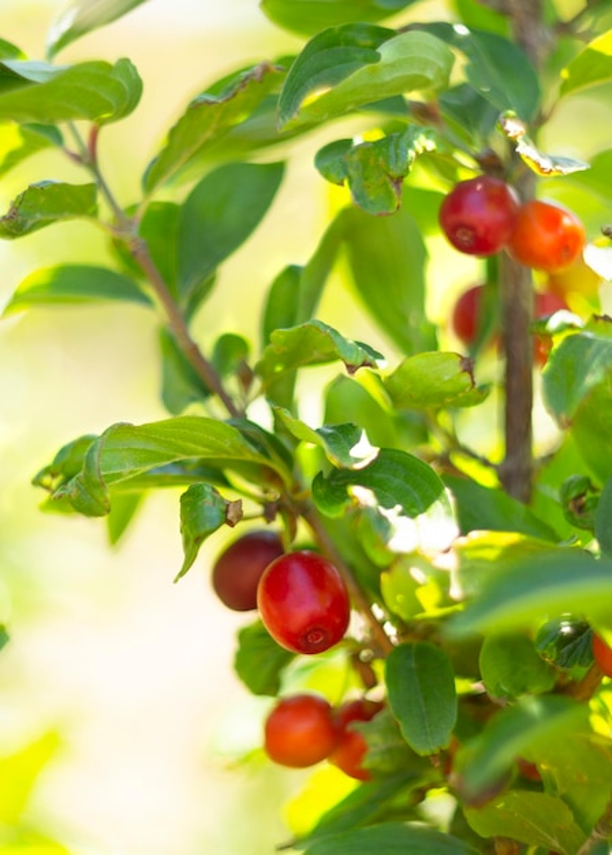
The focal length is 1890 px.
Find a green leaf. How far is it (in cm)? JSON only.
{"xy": [157, 454], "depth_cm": 31.4}
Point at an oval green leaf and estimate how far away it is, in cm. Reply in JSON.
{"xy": [359, 71], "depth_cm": 31.3}
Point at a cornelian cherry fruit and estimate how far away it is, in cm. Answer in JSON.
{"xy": [303, 603], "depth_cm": 32.2}
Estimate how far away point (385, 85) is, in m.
0.324
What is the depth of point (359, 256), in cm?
39.0
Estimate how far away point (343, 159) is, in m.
0.331
